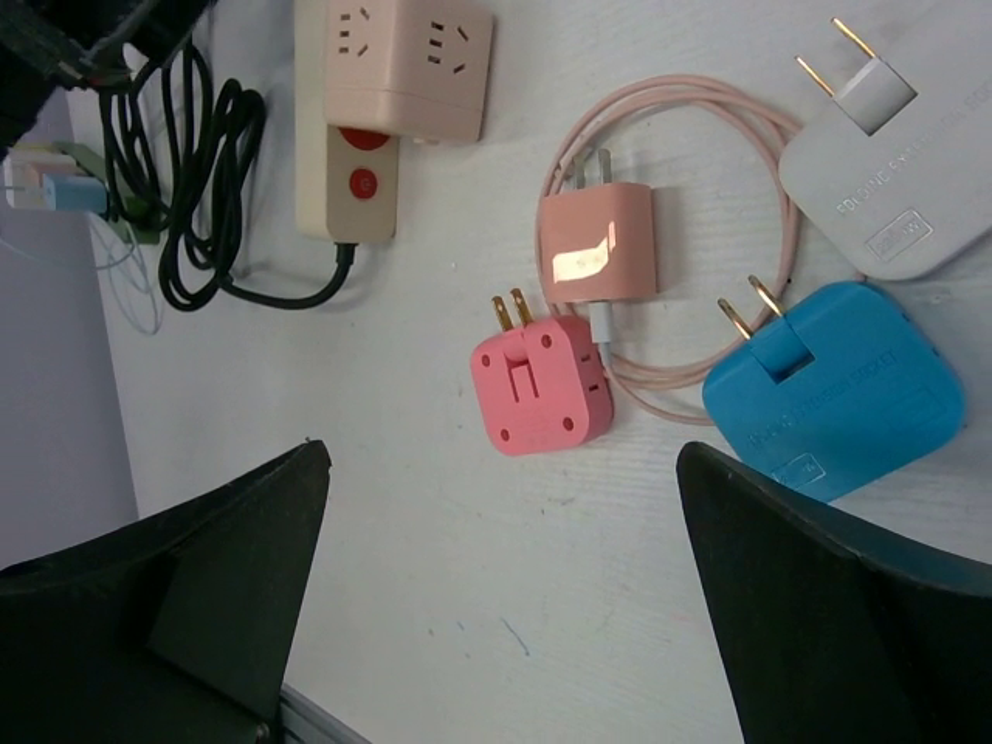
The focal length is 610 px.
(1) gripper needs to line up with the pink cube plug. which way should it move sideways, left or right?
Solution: right
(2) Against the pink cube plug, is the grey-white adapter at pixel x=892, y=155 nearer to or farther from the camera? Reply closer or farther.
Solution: closer
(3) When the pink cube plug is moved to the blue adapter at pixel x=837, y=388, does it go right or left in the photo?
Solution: right
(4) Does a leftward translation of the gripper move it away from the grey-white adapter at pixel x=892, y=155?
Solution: yep
